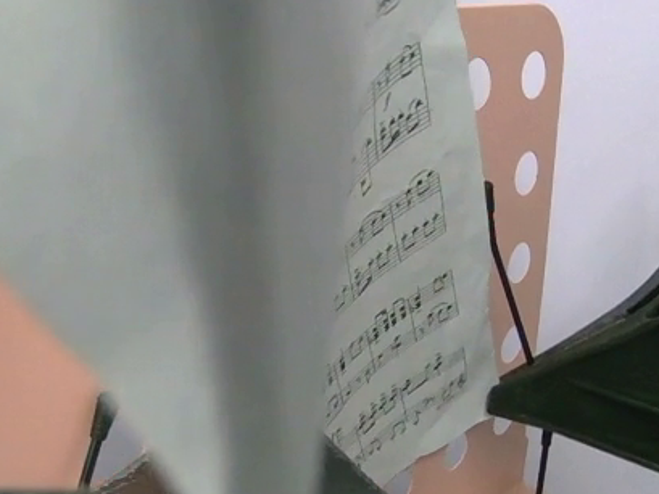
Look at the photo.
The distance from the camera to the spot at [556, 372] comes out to 0.29 metres.
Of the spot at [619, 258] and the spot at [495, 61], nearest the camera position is the spot at [495, 61].
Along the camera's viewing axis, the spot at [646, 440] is 0.28 metres out.
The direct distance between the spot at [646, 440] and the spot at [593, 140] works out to 0.40 metres.
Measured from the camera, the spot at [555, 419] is 0.29 metres away.
